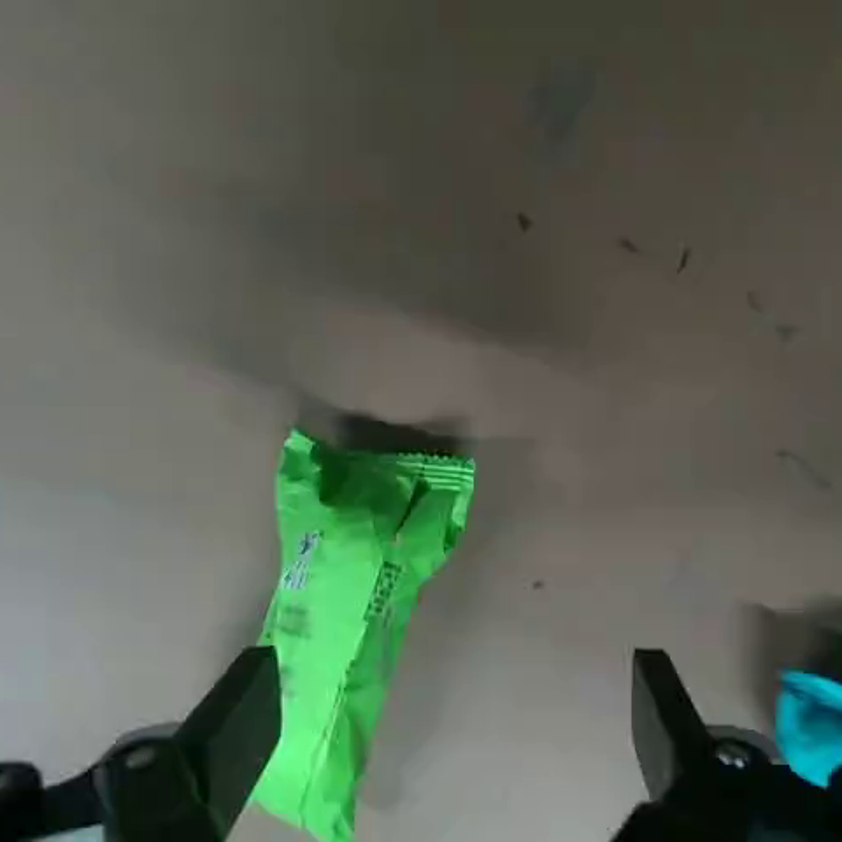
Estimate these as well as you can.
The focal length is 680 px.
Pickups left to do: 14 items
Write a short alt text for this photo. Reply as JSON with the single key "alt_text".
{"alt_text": "A crinkled green packet on a pale surface, seen between the dark jaws of a gripper"}

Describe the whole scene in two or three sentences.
A shiny, crinkled green packet with printed text lies on a pale, shadowy surface scattered with a few dark specks. The black jaws of a gripper reach in from the bottom of the view, and part of a bright blue object shows at the right edge.

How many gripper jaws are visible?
Two jaws

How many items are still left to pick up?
There are 14 items left to pick up.

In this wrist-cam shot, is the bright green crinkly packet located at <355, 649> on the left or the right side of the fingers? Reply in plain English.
For the bright green crinkly packet located at <355, 649>, it's left.

